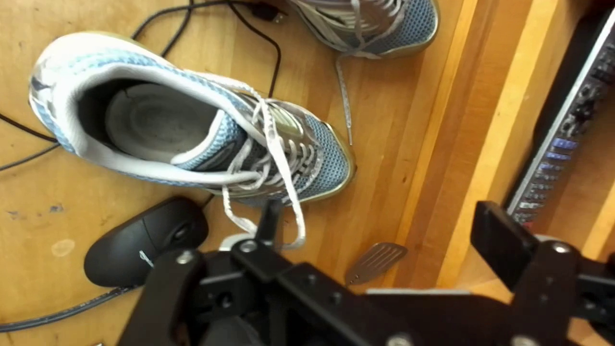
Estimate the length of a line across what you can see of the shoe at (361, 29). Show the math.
Real size ≈ 12.3 cm
Edges: (309, 29), (437, 29)
Size in pixels = 437 - 309 = 128 px
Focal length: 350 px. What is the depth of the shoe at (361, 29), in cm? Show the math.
Distance from the camera = focal length · real size / size in pixels = 350 · 12.3 / 128 = 33.6 cm
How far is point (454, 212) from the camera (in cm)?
47.4
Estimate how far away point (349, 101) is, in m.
0.387
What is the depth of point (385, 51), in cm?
33.7
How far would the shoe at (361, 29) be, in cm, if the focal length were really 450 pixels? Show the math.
Distance from the camera = focal length · real size / size in pixels = 450 · 12.3 / 128 = 43.2 cm
